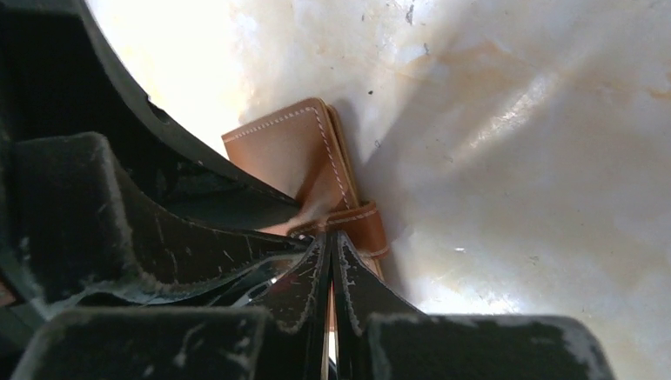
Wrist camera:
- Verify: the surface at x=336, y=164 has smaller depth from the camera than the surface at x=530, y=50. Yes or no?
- No
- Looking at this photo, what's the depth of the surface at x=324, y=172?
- 0.153 m
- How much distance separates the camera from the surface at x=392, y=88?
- 0.128 m
